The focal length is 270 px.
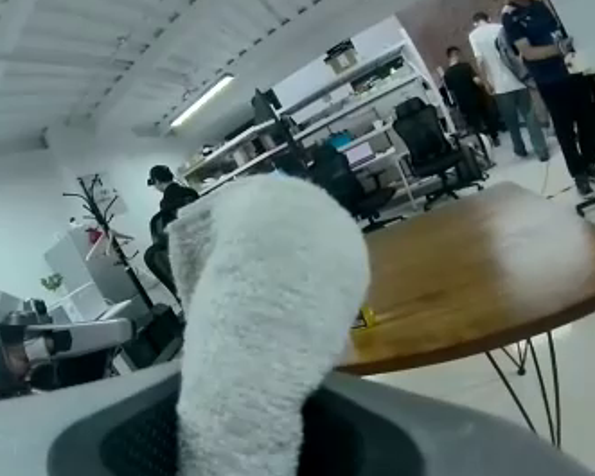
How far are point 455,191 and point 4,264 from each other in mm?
4517

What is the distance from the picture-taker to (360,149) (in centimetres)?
322.1

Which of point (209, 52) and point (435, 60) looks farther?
point (435, 60)

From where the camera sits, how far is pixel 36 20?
102.1 cm

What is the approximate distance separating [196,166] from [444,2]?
527.2cm

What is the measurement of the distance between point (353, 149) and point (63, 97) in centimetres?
336.5

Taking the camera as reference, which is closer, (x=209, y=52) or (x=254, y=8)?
(x=254, y=8)

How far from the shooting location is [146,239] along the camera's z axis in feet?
9.753

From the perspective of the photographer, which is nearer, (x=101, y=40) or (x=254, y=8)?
(x=101, y=40)

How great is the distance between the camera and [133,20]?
5.491 feet

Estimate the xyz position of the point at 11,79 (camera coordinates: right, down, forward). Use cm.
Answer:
(-232.4, -134.2, 127.8)

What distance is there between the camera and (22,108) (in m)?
1.649

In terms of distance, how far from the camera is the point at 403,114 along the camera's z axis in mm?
2831

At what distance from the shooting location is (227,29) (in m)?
2.590

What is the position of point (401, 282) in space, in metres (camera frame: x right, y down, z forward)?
(0.223, 0.095, 0.576)

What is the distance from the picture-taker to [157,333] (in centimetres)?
187.6

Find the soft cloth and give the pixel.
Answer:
[256,306]

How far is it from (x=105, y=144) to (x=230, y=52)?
211.5 cm
